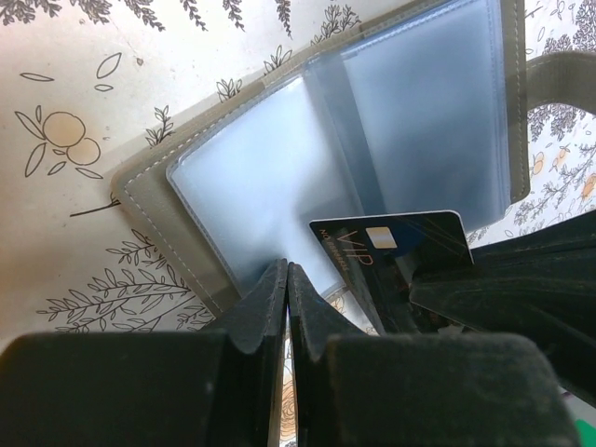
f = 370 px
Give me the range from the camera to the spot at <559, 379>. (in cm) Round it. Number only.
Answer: 12
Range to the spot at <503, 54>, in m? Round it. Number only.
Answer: 0.14
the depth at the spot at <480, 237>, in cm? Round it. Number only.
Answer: 23
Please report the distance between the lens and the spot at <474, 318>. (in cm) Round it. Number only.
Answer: 13
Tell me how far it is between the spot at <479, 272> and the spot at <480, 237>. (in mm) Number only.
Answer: 131
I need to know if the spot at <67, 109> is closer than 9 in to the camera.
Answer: yes
